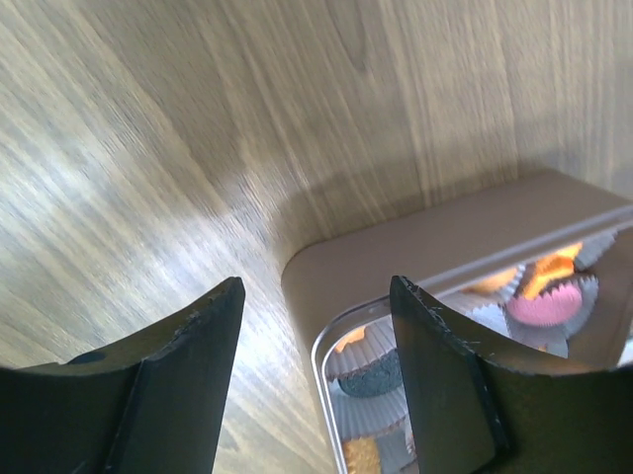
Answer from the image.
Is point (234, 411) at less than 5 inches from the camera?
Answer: Nope.
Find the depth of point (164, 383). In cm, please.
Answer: 7.8 centimetres.
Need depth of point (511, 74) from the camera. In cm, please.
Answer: 18.6 centimetres.
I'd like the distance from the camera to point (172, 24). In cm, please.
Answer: 13.3 centimetres.
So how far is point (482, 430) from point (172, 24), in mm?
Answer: 150 millimetres.
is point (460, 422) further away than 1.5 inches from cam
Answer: Yep.
